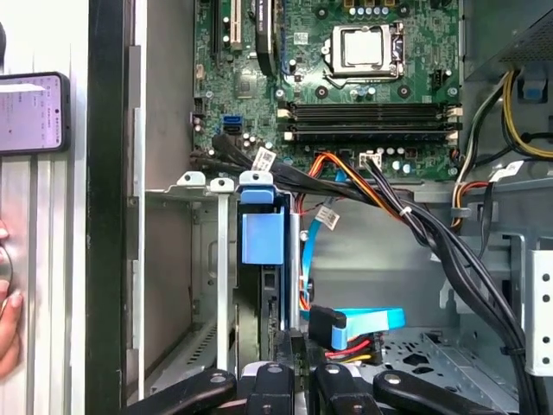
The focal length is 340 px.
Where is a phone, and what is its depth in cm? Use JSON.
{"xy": [35, 117], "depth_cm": 33.6}
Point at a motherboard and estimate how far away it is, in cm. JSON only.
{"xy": [354, 79], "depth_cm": 31.2}
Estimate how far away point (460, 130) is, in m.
0.312
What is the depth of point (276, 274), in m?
0.182
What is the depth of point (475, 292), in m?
0.203
